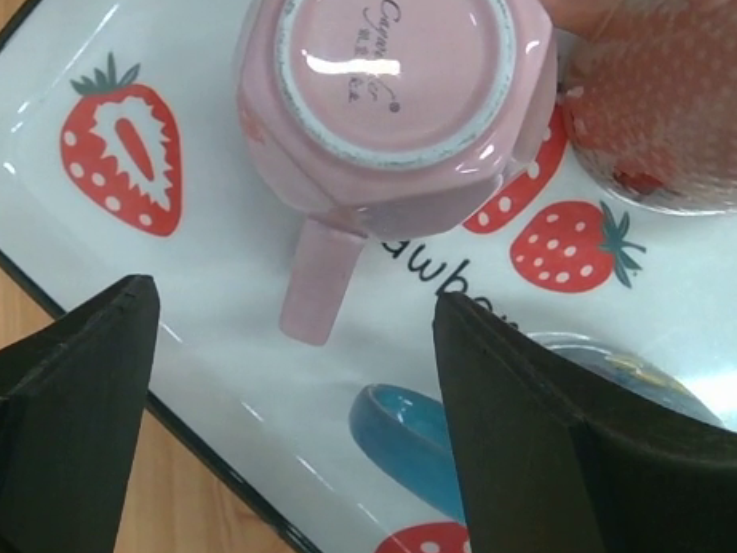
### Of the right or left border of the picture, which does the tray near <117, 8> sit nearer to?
left

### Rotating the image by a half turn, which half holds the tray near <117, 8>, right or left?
right

